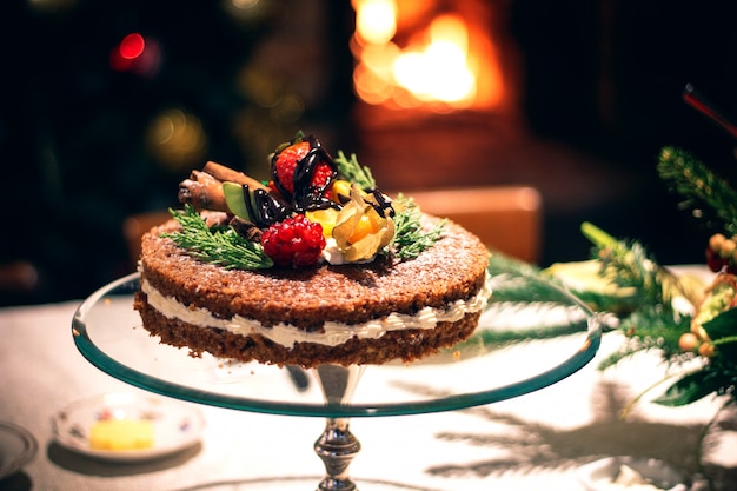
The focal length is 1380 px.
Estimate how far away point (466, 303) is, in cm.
85.2
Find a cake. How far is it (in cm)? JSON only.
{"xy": [307, 269], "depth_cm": 83.5}
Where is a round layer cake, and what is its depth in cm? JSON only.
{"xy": [314, 304], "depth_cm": 79.1}
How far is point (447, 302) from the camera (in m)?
0.836
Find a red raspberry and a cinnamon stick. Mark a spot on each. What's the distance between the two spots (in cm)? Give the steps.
Red raspberry: pixel (293, 241), depth ≈ 81.4 cm
Cinnamon stick: pixel (232, 176), depth ≈ 93.5 cm
Difference across the image ≈ 6.6 cm
Depth difference = 93.5 − 81.4 = 12.1 cm
Straight-line distance = √(difference across the image² + depth difference²) = √(6.6² + 12.1²) = 13.8 cm
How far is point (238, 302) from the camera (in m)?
0.799
